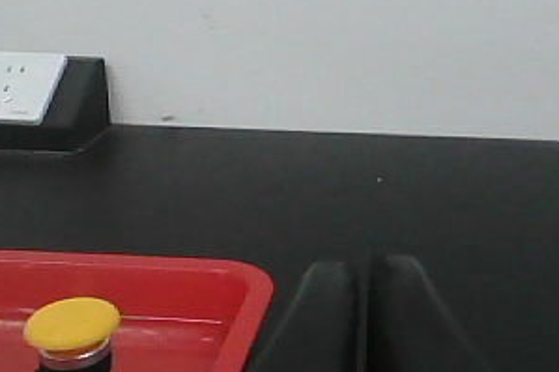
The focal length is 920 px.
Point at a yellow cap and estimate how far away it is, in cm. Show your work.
Location: (70, 326)
Edge pixels: (27, 325), (118, 325)
Apparent span = 118 - 27 = 91 px
Actual span ~ 3.8 cm
Depth = focal length * actual span / apparent span = 920 * 3.8 / 91 = 38.4 cm
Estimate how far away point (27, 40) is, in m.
0.914
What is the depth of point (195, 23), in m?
0.891
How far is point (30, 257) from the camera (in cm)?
55.8
